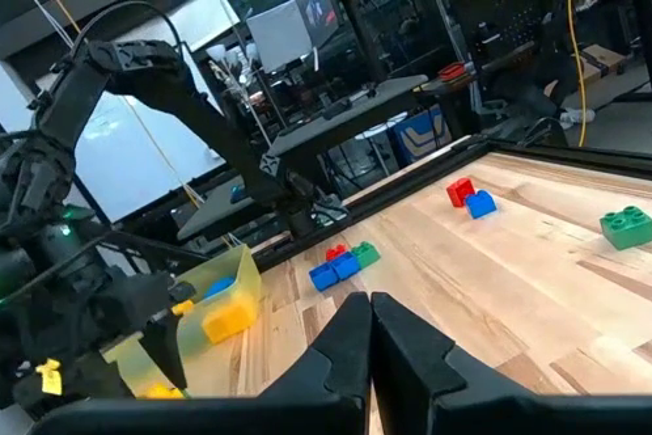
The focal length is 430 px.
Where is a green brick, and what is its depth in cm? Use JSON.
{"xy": [629, 228], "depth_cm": 36.2}
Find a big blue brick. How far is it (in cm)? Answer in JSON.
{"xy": [346, 262], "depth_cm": 57.5}
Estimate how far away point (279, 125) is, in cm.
357.0
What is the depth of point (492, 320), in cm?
36.7
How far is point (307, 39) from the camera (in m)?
3.435
